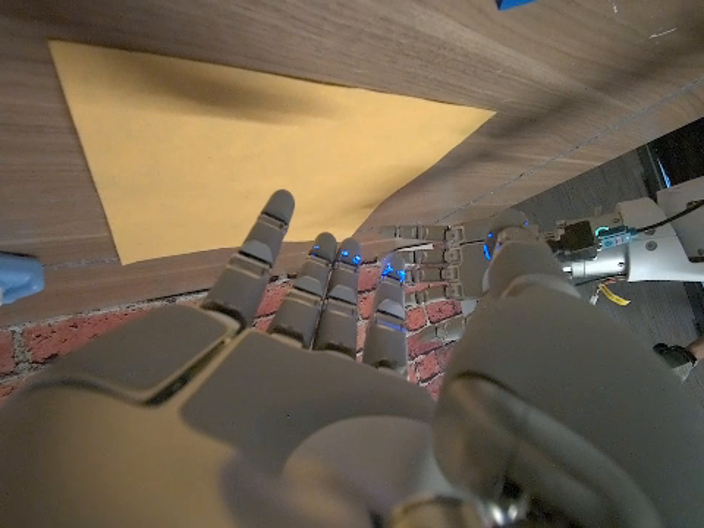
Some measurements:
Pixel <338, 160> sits 29.7 centimetres from the camera.
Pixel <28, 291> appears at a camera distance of 30.3 centimetres.
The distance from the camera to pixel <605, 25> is 22.1 centimetres.
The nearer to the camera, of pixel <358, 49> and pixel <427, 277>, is pixel <358, 49>.
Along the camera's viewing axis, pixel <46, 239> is 29.0 centimetres out.
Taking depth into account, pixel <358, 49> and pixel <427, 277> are 28.5 centimetres apart.
